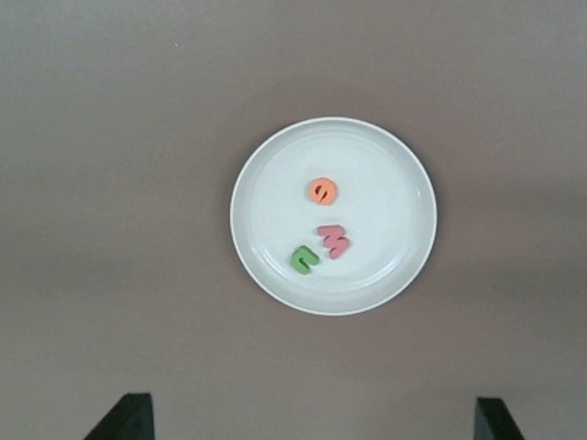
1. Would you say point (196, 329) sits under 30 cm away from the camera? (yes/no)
No.
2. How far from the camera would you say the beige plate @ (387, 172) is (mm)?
Its depth is about 523 mm.
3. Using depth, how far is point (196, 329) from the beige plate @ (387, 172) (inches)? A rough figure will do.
Roughly 10 in in a straight line.
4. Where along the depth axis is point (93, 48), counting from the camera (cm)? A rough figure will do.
Around 53 cm.
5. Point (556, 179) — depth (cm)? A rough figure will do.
The depth is 51 cm.
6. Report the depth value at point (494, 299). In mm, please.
It's 555 mm away.
